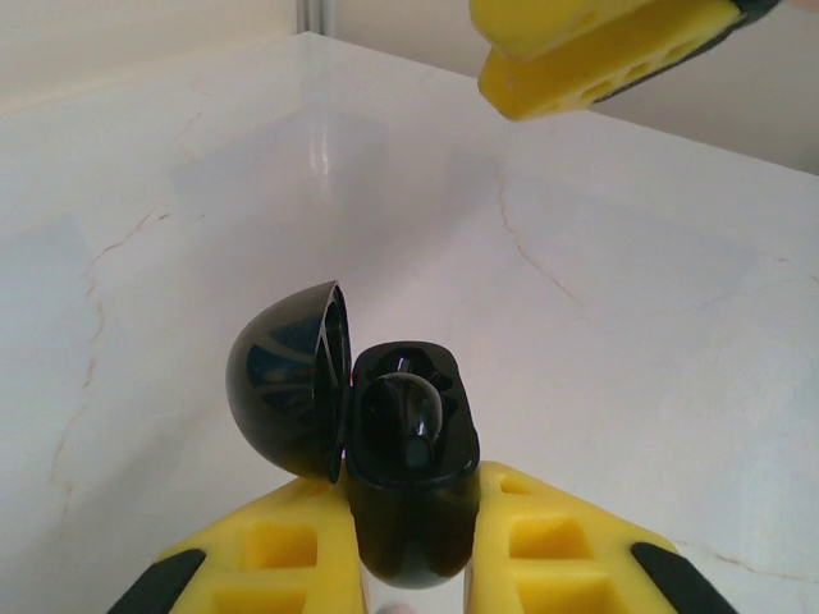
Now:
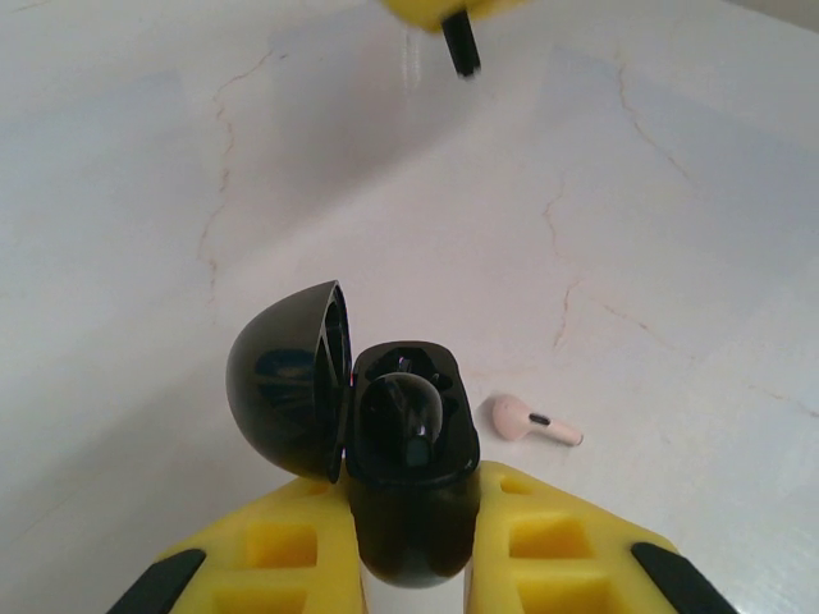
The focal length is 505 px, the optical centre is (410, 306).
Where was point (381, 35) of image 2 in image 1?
[265, 181]
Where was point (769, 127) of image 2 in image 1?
[641, 232]
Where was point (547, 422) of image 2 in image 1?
out of view
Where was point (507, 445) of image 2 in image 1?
out of view
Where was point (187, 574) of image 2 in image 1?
on the gripper
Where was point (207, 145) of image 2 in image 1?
[72, 333]
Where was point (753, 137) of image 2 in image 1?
[627, 244]
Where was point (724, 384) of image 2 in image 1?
hidden
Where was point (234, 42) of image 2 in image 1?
[110, 207]
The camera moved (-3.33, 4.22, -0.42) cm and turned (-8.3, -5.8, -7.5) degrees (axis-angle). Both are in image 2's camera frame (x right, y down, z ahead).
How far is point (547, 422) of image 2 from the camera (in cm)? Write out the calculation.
In image 1: out of view, so can't triangulate
Depth by eye ≈ 17.5 cm
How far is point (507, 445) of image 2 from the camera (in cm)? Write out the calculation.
In image 1: out of view, so can't triangulate
Depth by eye ≈ 17.9 cm
